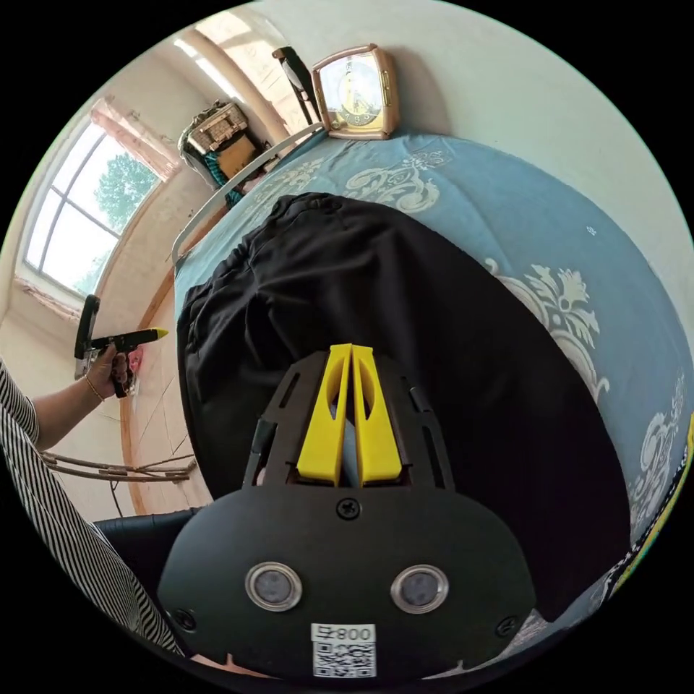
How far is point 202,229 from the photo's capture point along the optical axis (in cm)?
192.2

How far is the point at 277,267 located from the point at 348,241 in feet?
0.443

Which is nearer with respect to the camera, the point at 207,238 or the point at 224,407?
the point at 224,407

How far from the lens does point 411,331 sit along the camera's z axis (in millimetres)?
219

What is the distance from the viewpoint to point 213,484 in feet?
0.818

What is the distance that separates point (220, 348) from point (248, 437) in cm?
15.5

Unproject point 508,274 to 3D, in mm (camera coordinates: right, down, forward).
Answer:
(205, -100, 201)

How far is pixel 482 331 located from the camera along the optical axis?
190 millimetres

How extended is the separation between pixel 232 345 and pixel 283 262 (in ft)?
0.558

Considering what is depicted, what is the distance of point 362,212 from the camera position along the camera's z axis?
306 millimetres

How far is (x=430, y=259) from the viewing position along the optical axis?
237mm

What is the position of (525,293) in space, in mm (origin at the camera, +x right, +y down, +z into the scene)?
(219, -73, 187)

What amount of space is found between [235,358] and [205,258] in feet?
1.576

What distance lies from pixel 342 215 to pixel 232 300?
0.267 m

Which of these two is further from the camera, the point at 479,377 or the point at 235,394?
the point at 235,394

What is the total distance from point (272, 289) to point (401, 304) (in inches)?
7.49

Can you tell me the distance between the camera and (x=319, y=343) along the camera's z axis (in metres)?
0.259

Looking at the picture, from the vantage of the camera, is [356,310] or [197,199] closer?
[356,310]

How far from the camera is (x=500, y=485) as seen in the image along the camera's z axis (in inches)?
5.82

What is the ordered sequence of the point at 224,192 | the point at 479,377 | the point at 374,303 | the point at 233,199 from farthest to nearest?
1. the point at 233,199
2. the point at 224,192
3. the point at 374,303
4. the point at 479,377

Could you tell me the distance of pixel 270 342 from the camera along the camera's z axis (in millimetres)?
277

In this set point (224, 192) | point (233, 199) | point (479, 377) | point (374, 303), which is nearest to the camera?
point (479, 377)

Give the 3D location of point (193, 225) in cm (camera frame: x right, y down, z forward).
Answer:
(-59.9, -48.4, 54.7)
